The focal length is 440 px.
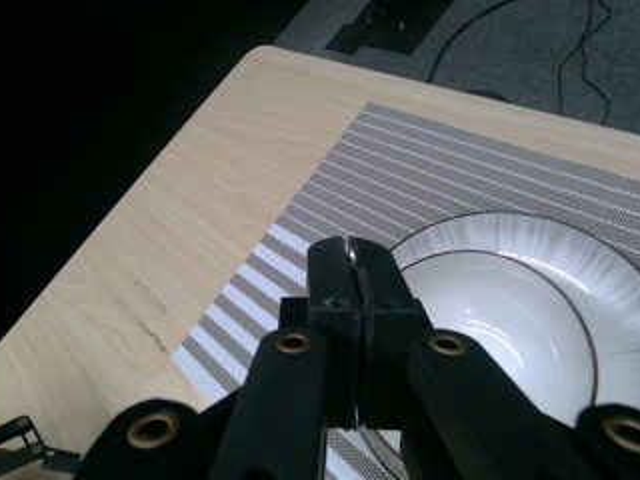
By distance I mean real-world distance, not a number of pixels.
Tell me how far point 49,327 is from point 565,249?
1.586 ft

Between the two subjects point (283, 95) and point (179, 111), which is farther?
point (179, 111)

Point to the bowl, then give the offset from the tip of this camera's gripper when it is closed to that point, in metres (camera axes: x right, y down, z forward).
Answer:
(497, 331), offset (0.099, 0.046, 0.144)

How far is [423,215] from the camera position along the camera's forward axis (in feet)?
1.14

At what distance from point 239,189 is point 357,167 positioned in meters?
0.12

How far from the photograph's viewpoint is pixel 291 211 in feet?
1.31

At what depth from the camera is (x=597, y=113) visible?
3.627 feet

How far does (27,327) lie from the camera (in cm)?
46.4

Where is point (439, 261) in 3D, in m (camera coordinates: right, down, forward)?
(0.067, 0.012, 0.248)

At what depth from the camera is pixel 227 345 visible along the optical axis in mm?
358

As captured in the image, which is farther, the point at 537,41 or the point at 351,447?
the point at 537,41

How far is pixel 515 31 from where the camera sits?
1321 millimetres

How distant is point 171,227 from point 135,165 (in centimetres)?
53.1

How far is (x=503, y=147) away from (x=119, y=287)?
383 mm

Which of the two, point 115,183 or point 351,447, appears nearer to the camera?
point 351,447

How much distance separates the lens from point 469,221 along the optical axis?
0.30 meters

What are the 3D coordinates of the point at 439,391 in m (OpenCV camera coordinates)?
(0.017, 0.021, 0.062)

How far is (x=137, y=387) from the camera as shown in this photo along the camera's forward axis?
37.3 centimetres
